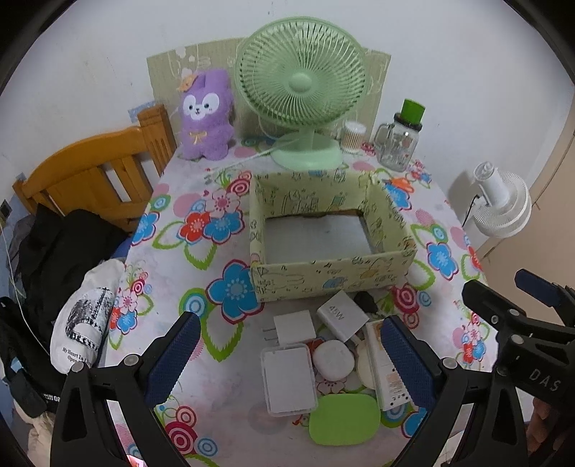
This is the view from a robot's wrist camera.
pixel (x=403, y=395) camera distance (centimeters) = 20.3
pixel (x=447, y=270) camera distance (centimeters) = 33.7
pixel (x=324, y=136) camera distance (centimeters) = 51.6
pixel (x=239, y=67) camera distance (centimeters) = 25.6
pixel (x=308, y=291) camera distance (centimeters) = 27.6
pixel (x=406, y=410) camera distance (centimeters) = 21.2
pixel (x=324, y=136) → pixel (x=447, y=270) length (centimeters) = 43.3
